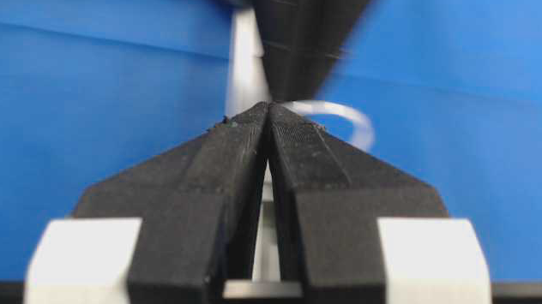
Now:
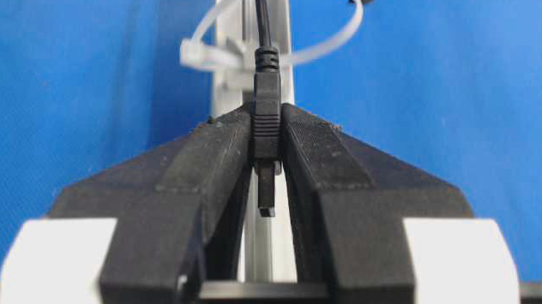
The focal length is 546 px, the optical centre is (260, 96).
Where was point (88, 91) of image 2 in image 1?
hidden
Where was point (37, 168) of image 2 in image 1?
hidden
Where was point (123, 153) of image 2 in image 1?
hidden
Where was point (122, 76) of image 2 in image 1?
hidden
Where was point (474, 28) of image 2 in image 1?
[468, 143]
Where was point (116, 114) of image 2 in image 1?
hidden
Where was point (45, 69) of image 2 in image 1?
[82, 175]
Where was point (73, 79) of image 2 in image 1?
hidden
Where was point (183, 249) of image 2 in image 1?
on the gripper
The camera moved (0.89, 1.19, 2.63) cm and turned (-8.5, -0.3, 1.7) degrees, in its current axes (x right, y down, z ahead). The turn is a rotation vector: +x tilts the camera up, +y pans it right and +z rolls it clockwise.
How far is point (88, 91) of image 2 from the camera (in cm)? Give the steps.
In image 1: hidden, so can't triangulate
Depth by eye ≈ 21.4 cm
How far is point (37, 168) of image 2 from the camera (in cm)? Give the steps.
In image 1: hidden, so can't triangulate
Depth by eye ≈ 19.6 cm
